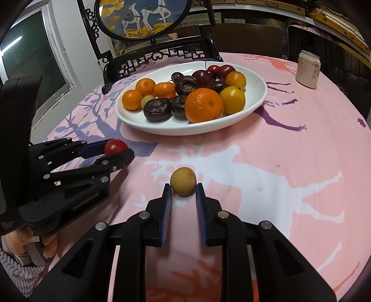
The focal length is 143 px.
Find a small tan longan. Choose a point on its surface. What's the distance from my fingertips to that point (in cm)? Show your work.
Where the fingertips would meet: pixel (184, 190), depth ≈ 12.9 cm
Small tan longan: pixel (182, 181), depth ≈ 12.0 cm
Forward = object depth − fingertip depth = 12.0 − 12.9 = -0.9 cm
Right of the fingertips ≈ -0.2 cm
Down from the fingertips ≈ -1.1 cm
Straight-line distance = √(forward² + right² + down²) = √((-0.9)² + (-0.2)² + (-1.1)²) = 1.4 cm
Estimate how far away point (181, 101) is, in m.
0.18
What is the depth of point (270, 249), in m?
0.05
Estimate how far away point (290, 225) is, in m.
0.09
